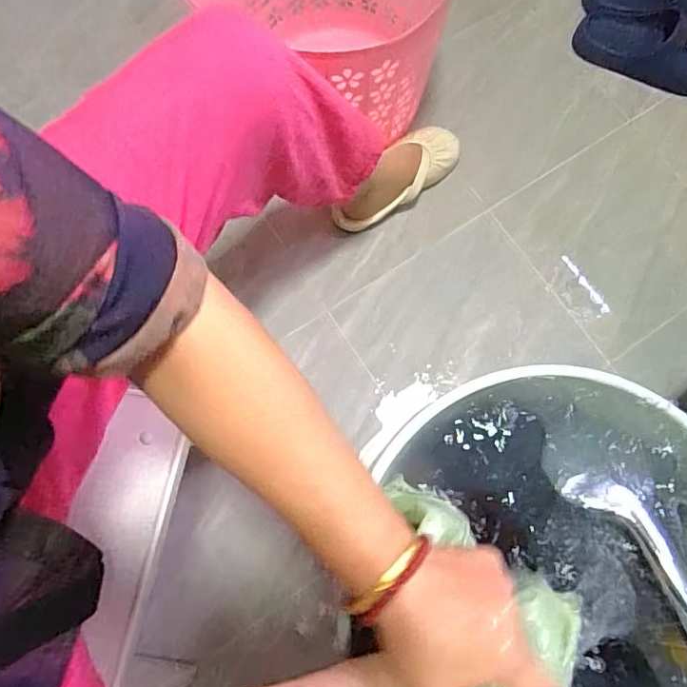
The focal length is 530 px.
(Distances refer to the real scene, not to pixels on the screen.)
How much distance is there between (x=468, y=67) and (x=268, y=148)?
2.043ft

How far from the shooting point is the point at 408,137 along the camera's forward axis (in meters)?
0.833

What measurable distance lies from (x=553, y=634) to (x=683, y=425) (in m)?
0.209

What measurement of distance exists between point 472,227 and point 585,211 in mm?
196

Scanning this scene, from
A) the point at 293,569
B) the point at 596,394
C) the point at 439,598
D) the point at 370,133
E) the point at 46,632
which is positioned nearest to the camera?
the point at 439,598

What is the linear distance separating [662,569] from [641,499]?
0.054 meters

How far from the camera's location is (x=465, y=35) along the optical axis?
948mm

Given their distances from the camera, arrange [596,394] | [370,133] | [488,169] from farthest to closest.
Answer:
[488,169] → [370,133] → [596,394]

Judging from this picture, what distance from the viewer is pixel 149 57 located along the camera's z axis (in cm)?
38.7

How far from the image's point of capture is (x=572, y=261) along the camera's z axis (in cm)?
81.6

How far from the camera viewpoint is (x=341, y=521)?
0.310 m

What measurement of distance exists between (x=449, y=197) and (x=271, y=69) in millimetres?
507

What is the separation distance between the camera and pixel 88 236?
0.795 feet

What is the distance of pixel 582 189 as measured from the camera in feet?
2.818

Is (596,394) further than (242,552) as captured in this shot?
No

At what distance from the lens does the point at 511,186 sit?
86.1cm

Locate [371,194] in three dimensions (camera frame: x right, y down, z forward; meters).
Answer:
(0.046, -0.226, 0.801)

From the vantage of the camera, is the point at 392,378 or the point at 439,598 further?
the point at 392,378

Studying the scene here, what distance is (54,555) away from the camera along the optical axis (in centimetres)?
40.3

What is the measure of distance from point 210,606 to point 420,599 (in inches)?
20.30

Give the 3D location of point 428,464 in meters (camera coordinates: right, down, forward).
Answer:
(0.072, 0.099, 0.437)

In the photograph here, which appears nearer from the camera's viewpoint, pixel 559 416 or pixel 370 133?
pixel 559 416

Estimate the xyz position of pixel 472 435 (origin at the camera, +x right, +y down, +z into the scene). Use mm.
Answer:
(110, 76, 439)
